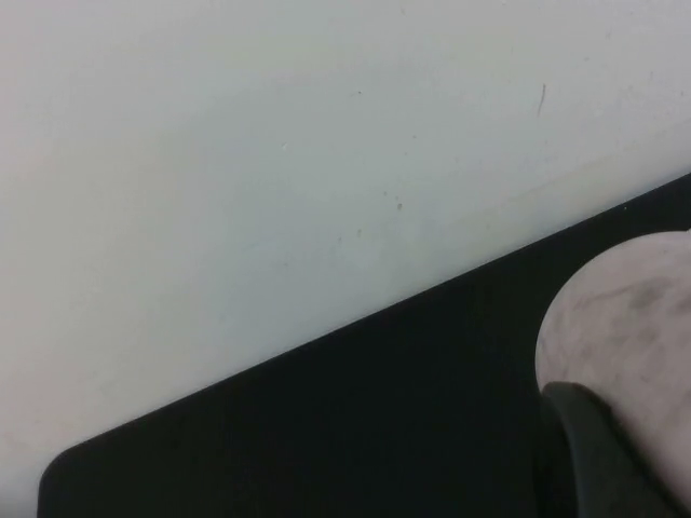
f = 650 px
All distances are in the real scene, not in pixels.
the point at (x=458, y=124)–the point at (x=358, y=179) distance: 9.6 centimetres
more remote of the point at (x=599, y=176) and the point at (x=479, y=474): The point at (x=599, y=176)
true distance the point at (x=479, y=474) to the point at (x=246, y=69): 33.9 centimetres
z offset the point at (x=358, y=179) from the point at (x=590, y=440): 46.1 centimetres
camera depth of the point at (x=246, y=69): 47.2 centimetres
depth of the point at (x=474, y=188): 60.1 centimetres
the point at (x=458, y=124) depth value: 55.7 centimetres
